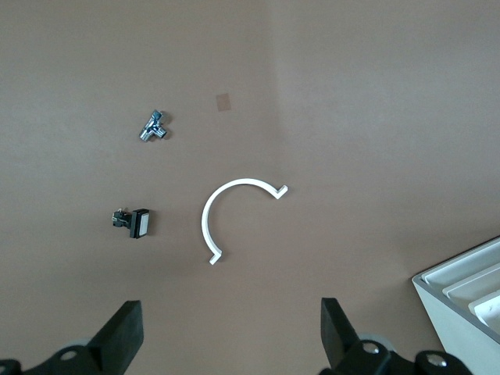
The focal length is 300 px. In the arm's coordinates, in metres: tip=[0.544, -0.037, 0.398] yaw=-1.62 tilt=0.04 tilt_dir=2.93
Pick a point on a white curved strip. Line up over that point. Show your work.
White curved strip: at (207, 212)
Spot straight below the gripper: (248, 196)
Offset right in the picture ~ -0.075 m
Offset up in the picture ~ -0.026 m
Picture right, in the arm's axes = (cos(yaw), sin(yaw)) = (cos(-1.62), sin(-1.62)) = (-0.049, -0.999)
Picture up, in the arm's axes = (-sin(yaw), cos(yaw)) = (0.999, -0.049)
Move = offset right * picture right + offset up * picture up = -0.075 * (-0.049, -0.999) + (-0.026) * (0.999, -0.049) = (-0.022, 0.076) m
Target = tip + move = (0.544, -0.037) + (-0.022, 0.076) = (0.522, 0.039) m
Distance to move = sqrt((-0.022)**2 + 0.076**2) = 0.079 m
Lined up before the move (within 0.02 m)? 0.079 >= 0.02, so no
